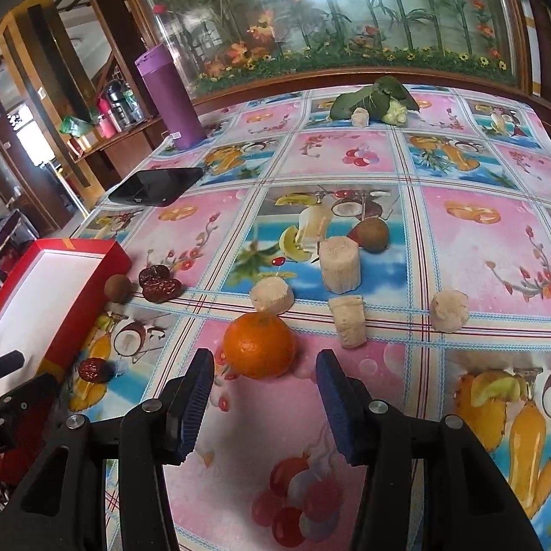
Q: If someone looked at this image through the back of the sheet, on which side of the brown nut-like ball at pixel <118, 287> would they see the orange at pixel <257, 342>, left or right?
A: Left
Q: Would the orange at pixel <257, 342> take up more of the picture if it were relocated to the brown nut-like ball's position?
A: No
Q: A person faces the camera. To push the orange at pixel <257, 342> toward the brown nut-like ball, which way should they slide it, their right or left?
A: Right
